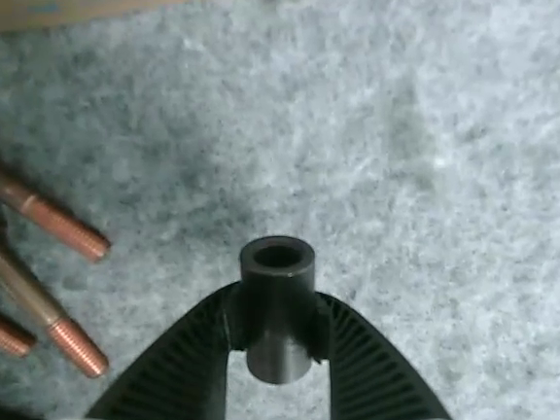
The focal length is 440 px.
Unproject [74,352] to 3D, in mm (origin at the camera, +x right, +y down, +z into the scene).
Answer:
(-78, 54, 171)

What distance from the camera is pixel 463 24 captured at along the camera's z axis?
0.128 m

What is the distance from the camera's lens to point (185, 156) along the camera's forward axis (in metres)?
0.149

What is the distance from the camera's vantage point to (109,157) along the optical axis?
0.500 feet

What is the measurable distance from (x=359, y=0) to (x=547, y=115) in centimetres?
6.8

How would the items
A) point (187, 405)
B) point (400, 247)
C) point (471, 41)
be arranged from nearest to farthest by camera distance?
point (187, 405) → point (471, 41) → point (400, 247)

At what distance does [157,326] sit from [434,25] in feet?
0.465

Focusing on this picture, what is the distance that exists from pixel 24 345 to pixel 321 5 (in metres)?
0.166

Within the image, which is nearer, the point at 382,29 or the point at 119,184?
the point at 382,29

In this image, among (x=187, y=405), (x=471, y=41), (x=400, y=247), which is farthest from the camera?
(x=400, y=247)

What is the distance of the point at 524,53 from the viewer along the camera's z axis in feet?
0.420

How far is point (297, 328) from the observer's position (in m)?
0.110

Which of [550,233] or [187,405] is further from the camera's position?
[550,233]

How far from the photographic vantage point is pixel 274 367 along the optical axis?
0.374ft

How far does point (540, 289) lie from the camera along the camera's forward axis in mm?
149

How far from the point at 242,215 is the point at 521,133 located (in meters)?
0.094

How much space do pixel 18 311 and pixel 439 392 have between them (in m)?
0.166

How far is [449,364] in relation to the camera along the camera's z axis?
162 millimetres

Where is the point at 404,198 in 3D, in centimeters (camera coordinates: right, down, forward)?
(4.2, -0.4, 14.5)

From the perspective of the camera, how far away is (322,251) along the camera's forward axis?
0.505 feet

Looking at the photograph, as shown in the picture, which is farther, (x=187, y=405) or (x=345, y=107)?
(x=345, y=107)

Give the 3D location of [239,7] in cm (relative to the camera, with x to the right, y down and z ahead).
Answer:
(-1.2, -6.1, 13.4)

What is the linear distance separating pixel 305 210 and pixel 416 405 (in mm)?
80
